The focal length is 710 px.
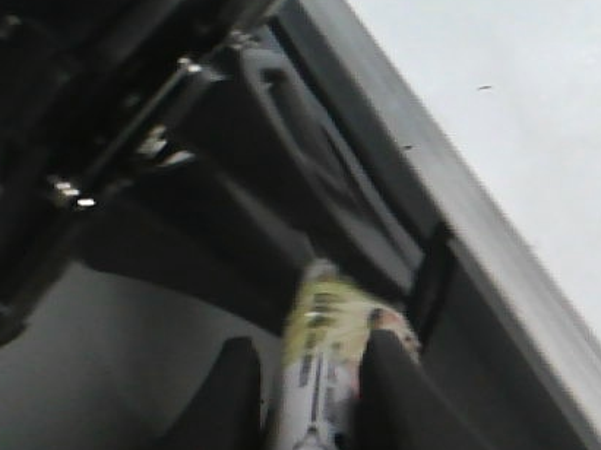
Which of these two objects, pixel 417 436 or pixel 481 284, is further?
pixel 481 284

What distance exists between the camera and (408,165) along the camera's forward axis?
0.296m

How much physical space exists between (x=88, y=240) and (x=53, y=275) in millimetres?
12

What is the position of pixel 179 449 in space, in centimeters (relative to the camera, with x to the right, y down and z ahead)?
(-1.3, 2.5, 8.1)

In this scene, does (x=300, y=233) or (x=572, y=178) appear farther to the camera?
(x=572, y=178)

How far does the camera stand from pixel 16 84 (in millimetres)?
156

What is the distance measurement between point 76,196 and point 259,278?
0.157 ft

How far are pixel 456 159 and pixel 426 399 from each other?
20.7 cm

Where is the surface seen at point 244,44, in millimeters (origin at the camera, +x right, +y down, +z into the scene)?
(-13, -42, 165)

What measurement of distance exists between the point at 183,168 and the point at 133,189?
0.016 m

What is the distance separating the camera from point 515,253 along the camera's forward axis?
0.265 m

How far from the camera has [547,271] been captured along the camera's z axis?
258 millimetres

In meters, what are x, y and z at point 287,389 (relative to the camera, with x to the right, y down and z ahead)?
(-0.002, 0.025, 0.109)

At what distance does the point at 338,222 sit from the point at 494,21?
15.3 centimetres

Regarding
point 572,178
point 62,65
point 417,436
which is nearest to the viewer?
point 417,436

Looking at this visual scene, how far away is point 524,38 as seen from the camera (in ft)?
0.887

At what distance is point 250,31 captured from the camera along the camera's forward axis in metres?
0.168

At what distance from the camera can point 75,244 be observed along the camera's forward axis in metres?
0.182

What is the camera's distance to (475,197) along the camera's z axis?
0.278 meters

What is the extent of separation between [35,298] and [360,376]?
0.114 m

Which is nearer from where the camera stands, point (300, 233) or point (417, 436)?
point (417, 436)

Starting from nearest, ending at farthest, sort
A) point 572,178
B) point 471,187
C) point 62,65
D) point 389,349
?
point 389,349 < point 62,65 < point 572,178 < point 471,187

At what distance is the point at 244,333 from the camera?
1.022 feet
